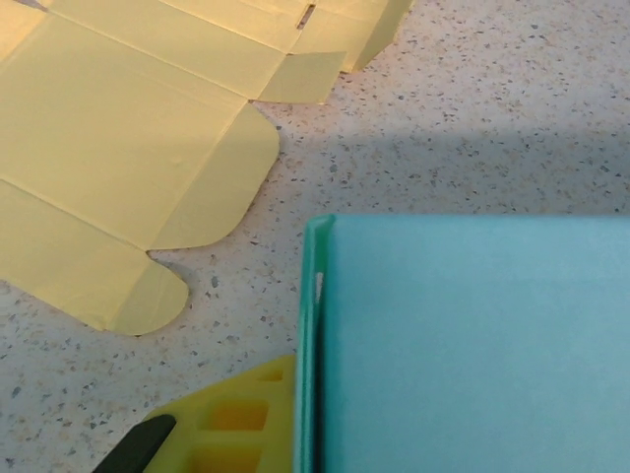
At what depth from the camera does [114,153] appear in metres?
0.203

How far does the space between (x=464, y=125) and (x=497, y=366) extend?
196 millimetres

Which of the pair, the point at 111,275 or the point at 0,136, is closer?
the point at 111,275

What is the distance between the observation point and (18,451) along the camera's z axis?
157 millimetres

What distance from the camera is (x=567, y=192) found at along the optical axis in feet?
0.685

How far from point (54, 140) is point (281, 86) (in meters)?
0.126

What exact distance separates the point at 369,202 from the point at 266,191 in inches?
2.14

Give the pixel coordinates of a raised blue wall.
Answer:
[307,335]

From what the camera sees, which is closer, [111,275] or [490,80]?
[111,275]

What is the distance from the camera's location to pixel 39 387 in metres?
0.166

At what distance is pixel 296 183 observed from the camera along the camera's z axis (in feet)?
0.667

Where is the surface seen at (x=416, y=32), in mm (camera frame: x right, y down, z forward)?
(65, -129, 242)

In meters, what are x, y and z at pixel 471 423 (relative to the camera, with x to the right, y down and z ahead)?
(0.021, 0.025, 0.051)

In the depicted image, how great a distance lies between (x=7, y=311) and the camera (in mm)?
175

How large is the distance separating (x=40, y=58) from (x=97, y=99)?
46mm

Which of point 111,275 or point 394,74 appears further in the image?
point 394,74

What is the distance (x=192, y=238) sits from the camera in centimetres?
18.7

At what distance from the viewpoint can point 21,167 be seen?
0.649ft
